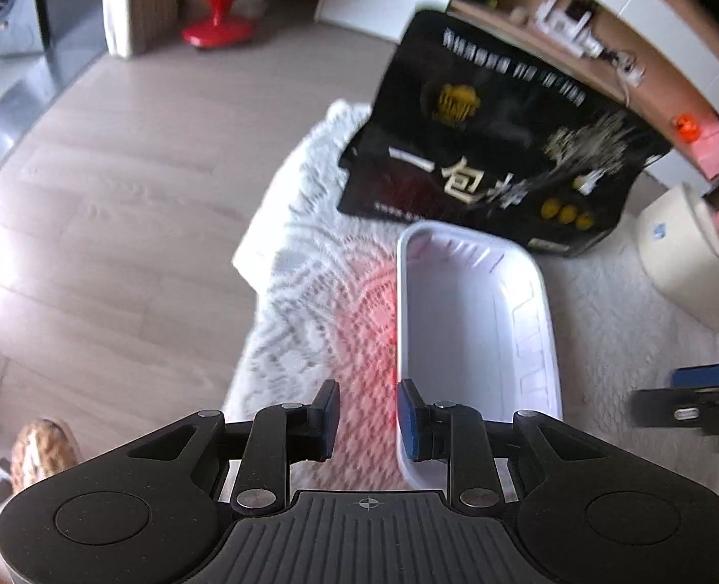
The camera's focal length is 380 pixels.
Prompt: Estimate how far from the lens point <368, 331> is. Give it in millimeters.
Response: Looks like 244 mm.

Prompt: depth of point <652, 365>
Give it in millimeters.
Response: Somewhere near 314 mm.

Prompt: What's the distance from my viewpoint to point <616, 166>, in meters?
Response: Estimated at 0.240 m.

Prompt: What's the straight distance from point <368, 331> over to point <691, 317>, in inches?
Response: roughly 19.0 in

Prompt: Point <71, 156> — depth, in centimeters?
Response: Point <71, 156> sits about 68.8 cm away.

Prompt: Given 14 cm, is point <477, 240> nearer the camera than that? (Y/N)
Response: N

